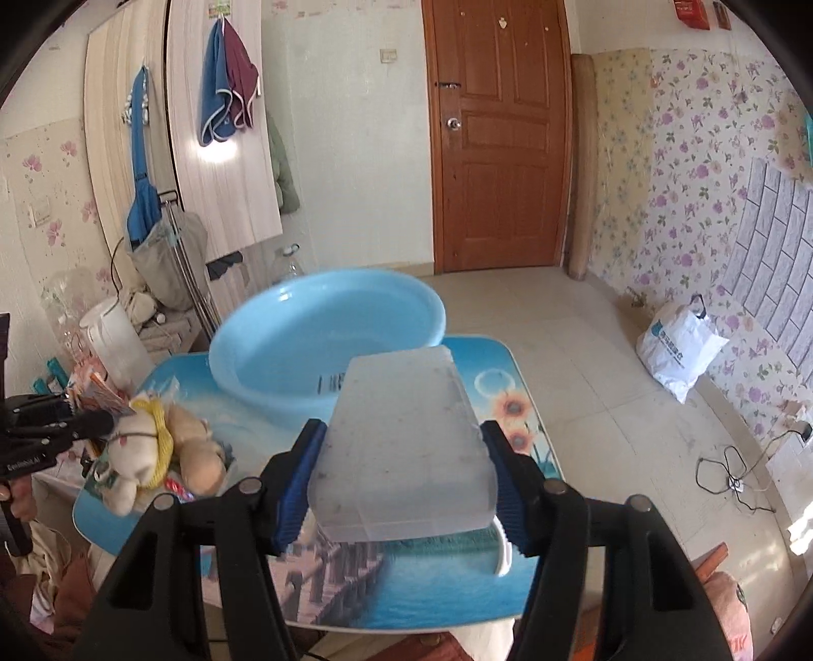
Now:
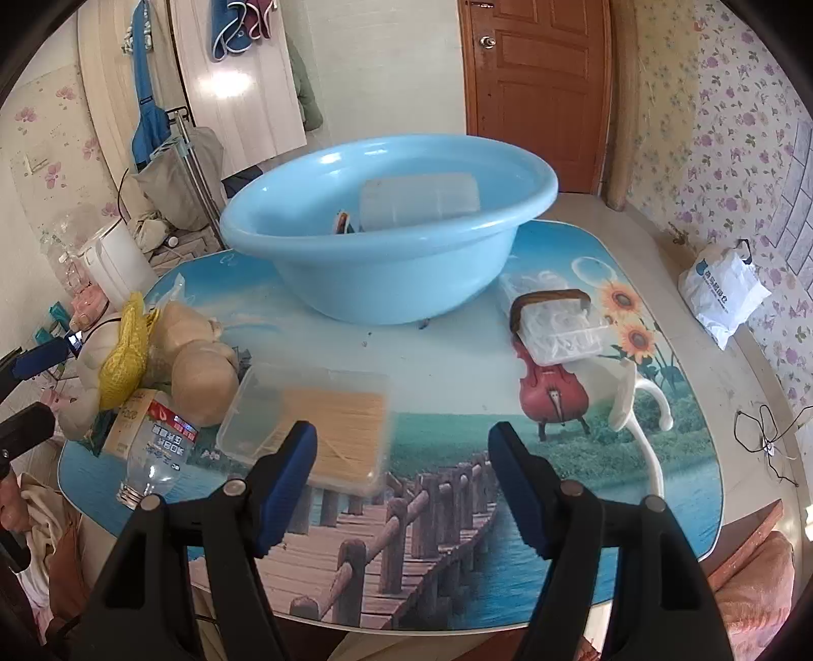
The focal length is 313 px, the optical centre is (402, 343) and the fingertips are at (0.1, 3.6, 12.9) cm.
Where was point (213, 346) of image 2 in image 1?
[207, 443]
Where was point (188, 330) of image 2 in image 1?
[189, 430]
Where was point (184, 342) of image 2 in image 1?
[186, 439]
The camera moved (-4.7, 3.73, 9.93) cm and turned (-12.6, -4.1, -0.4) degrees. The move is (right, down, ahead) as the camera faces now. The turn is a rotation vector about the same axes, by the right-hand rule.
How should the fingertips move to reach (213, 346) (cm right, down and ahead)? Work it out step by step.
In image 1: (207, 443)
Lens distortion: too large to triangulate
Estimated depth ≈ 17.1 cm
Right of the camera ≈ -11.9 cm
Down from the camera ≈ 0.2 cm
From the fingertips = (right, down, depth) - fingertips = (-11.9, 0.2, 17.1) - (0.1, 3.6, 12.9) = (-12.0, -3.4, 4.2) cm
Between the fingers? no
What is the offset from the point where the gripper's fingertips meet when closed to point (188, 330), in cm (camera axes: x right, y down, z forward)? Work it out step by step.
In image 1: (189, 430)
Lens distortion: too large to triangulate
Estimated depth ≈ 18.1 cm
Right of the camera ≈ -14.9 cm
Down from the camera ≈ -0.9 cm
From the fingertips = (right, down, depth) - fingertips = (-14.9, -0.9, 18.1) - (0.1, 3.6, 12.9) = (-15.0, -4.5, 5.2) cm
Between the fingers? no
